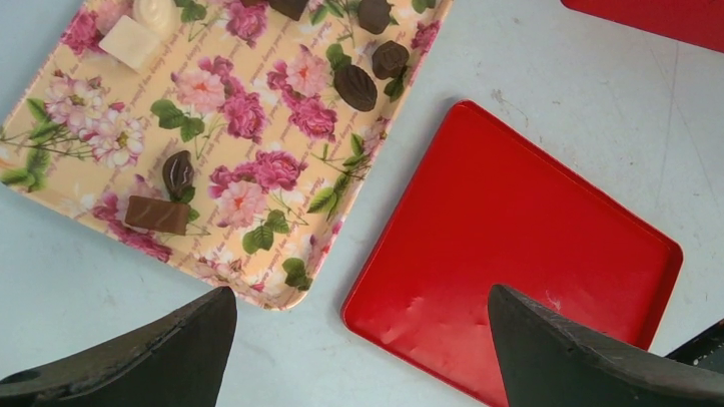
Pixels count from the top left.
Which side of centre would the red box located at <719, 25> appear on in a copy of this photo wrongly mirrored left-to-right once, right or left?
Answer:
Left
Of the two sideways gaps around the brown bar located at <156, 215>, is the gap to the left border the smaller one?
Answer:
Yes
